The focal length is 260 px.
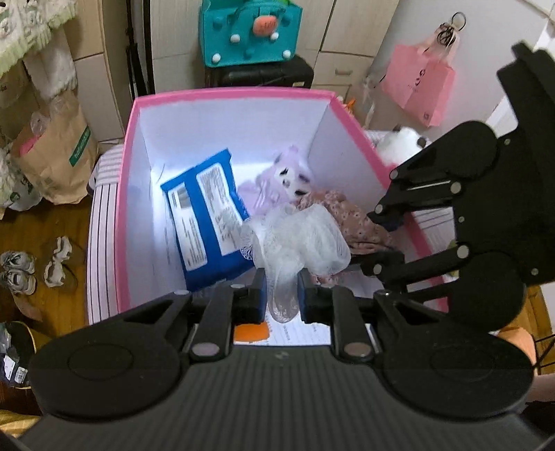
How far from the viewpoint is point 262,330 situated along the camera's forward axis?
202mm

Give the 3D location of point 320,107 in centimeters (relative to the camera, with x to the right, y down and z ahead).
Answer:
(4.5, -11.7, 26.5)

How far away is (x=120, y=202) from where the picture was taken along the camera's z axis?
0.459 ft

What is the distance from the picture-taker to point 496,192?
107 mm

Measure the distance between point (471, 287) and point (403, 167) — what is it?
9.7 cm

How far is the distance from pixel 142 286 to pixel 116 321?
0.103 metres

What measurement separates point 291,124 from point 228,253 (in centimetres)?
15.6

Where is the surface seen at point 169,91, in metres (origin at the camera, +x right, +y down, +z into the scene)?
(-0.421, -0.472, 0.848)

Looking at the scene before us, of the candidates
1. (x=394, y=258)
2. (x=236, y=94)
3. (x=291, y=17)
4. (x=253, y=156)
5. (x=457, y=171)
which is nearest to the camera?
(x=457, y=171)

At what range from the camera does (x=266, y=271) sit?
144 millimetres

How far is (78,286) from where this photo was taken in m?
0.751

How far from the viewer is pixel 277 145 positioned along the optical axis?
0.298 metres

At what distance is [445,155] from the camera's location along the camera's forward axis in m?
0.139

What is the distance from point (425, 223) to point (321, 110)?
22.0 centimetres

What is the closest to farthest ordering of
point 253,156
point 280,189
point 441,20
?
1. point 280,189
2. point 253,156
3. point 441,20

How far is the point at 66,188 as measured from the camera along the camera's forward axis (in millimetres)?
678

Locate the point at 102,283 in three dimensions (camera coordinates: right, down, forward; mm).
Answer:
(-174, 68, 205)

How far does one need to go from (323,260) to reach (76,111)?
1.002 metres

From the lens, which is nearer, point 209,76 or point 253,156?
point 253,156

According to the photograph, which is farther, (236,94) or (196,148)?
(196,148)

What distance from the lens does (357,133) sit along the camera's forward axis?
232 mm

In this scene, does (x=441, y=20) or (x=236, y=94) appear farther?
(x=441, y=20)

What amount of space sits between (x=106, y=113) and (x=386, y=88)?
1248mm
